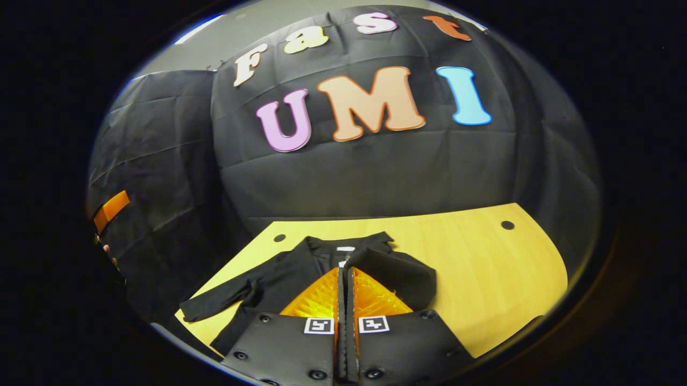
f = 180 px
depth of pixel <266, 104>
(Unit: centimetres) 62.5 centimetres
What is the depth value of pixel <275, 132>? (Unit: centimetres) 68.8 centimetres
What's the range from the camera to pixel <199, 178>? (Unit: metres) 0.767 metres
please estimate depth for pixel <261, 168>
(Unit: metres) 0.804 metres
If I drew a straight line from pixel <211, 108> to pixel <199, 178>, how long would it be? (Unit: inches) 19.5 inches
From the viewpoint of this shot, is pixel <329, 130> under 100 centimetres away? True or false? true
